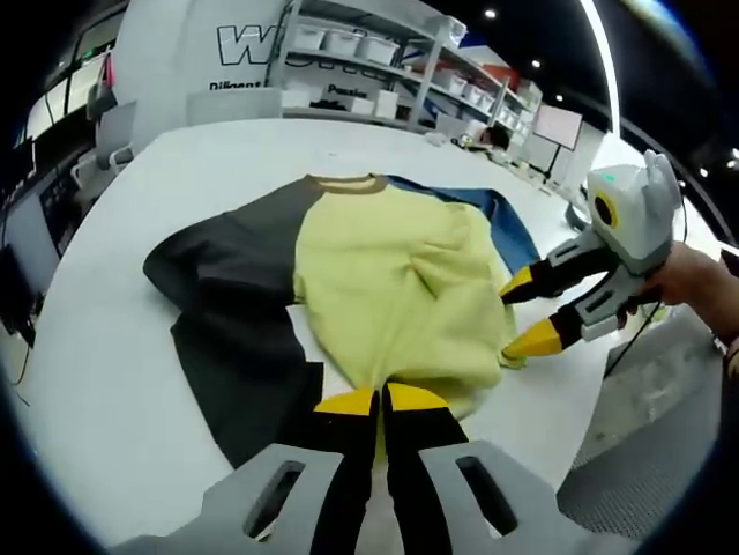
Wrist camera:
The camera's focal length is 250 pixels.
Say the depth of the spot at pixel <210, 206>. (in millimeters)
Depth: 233 mm.
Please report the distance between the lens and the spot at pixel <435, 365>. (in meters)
Roughly 0.125 m.
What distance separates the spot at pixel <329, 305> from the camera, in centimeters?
Close to 16.8 cm.
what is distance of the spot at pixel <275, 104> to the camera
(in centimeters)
The camera is 82.4 cm from the spot at pixel <275, 104>.
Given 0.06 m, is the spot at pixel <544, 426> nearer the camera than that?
No.
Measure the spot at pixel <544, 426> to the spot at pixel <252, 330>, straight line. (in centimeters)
Around 21.7 cm, point to point.
